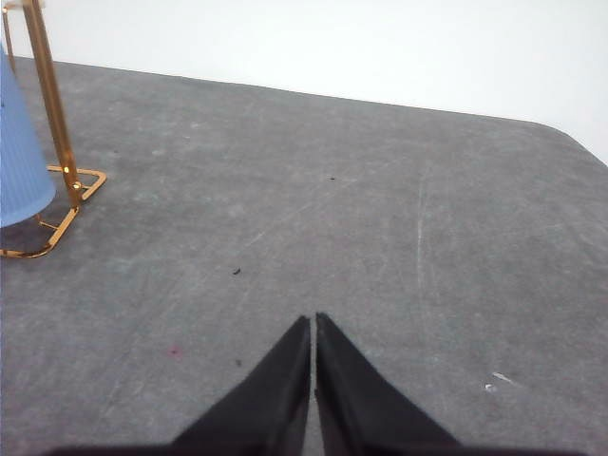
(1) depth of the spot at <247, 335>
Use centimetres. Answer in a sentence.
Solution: Relative to the camera, the spot at <247, 335> sits at a depth of 26.5 centimeters.
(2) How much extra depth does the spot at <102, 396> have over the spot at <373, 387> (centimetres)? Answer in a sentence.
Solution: The spot at <102, 396> is more remote from the camera than the spot at <373, 387> by 13.8 centimeters.
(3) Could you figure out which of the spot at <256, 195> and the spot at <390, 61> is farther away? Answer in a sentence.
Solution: Between the spot at <390, 61> and the spot at <256, 195>, the one that lies farther from the camera is the spot at <390, 61>.
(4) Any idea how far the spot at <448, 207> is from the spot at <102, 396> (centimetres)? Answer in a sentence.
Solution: The direct distance between the spot at <448, 207> and the spot at <102, 396> works out to 34.2 centimeters.
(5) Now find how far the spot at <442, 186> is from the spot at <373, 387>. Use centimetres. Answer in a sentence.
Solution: Taking depth into account, the spot at <373, 387> and the spot at <442, 186> are 41.7 centimeters apart.
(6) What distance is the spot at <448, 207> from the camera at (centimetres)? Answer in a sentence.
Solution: In camera coordinates, the spot at <448, 207> has a depth of 43.4 centimeters.
